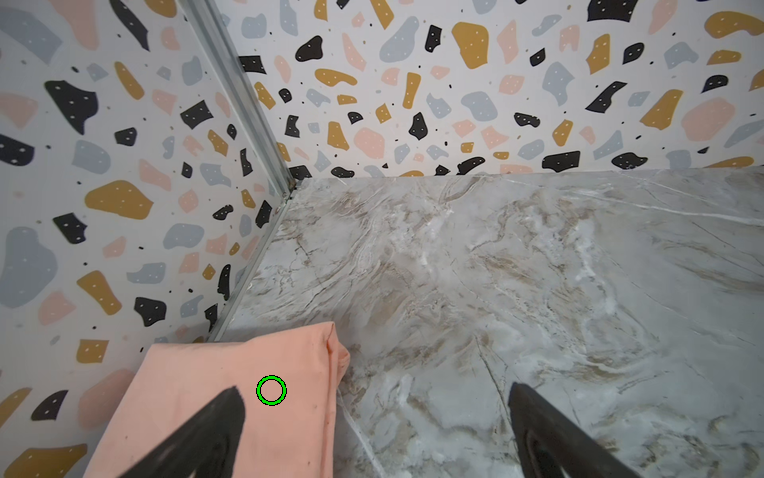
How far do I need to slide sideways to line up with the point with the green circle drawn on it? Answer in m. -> Left: 0.097 m.
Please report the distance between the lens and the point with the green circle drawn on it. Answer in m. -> Around 0.251 m.
